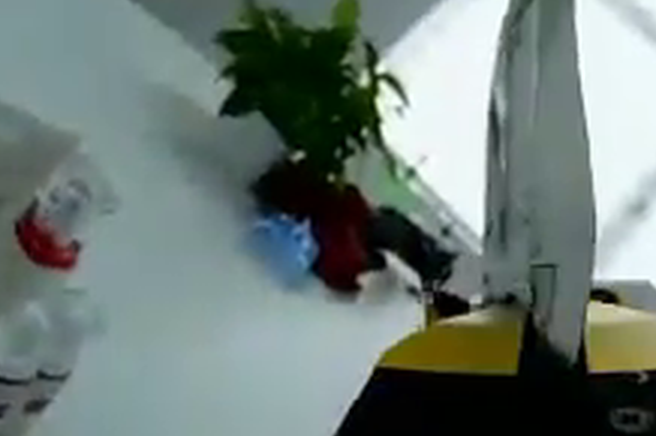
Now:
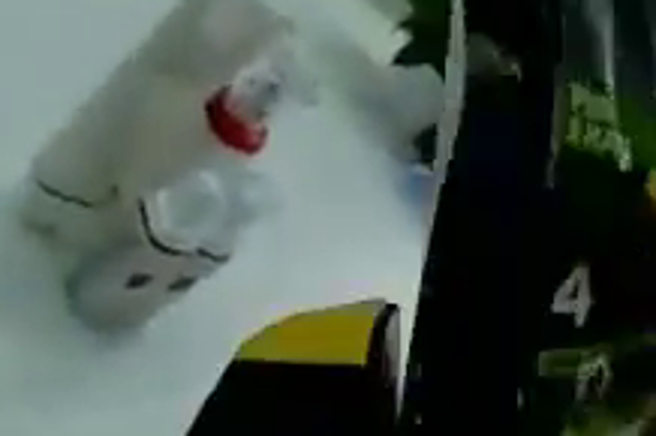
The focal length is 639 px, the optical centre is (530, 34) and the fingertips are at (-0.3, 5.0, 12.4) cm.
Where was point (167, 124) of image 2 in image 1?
out of view
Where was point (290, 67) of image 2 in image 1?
[89, 175]
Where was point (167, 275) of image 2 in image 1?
[19, 400]
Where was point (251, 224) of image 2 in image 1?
[82, 340]
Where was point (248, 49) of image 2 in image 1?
[43, 170]
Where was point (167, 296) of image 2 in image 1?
[26, 419]
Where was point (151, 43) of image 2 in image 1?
out of view
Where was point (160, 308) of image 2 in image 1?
[25, 431]
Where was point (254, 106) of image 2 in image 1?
[61, 221]
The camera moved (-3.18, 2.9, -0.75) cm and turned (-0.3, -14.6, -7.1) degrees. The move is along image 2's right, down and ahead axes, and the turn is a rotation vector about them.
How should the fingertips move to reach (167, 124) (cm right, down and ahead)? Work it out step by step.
In image 1: out of view, so can't triangulate
Estimated depth ≈ 26.5 cm
Right of the camera ≈ -17.3 cm
Down from the camera ≈ 4.3 cm
From the fingertips = (right, down, depth) - fingertips = (-17.3, 4.3, 26.5) - (-0.3, 5.0, 12.4) = (-17.0, -0.7, 14.1) cm
Would closing now pinch that exact spot? no
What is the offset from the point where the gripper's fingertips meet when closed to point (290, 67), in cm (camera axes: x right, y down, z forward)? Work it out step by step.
In image 1: (89, 175)
Lens distortion: too large to triangulate
Estimated depth ≈ 31.5 cm
Right of the camera ≈ -12.5 cm
Down from the camera ≈ 1.7 cm
From the fingertips = (right, down, depth) - fingertips = (-12.5, 1.7, 31.5) - (-0.3, 5.0, 12.4) = (-12.2, -3.3, 19.1) cm
Would closing now pinch that exact spot? no
